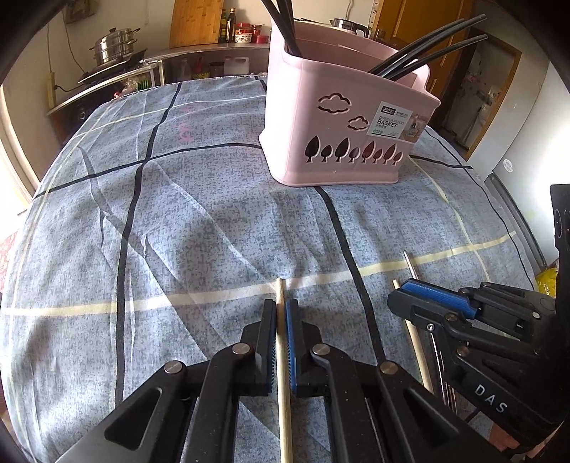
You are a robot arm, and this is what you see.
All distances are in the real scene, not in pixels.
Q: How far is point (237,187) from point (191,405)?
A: I'd say 0.157 meters.
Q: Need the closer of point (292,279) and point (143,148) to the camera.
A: Point (292,279) is in front.
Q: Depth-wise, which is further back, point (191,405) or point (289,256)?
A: The farther one is point (289,256).
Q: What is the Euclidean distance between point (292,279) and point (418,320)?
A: Close to 0.084 meters.
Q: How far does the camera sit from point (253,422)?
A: Maybe 0.090 meters.
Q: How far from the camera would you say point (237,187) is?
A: Approximately 0.174 meters.
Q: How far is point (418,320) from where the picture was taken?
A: About 0.110 meters.
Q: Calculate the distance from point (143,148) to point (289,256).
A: Roughly 0.206 meters.
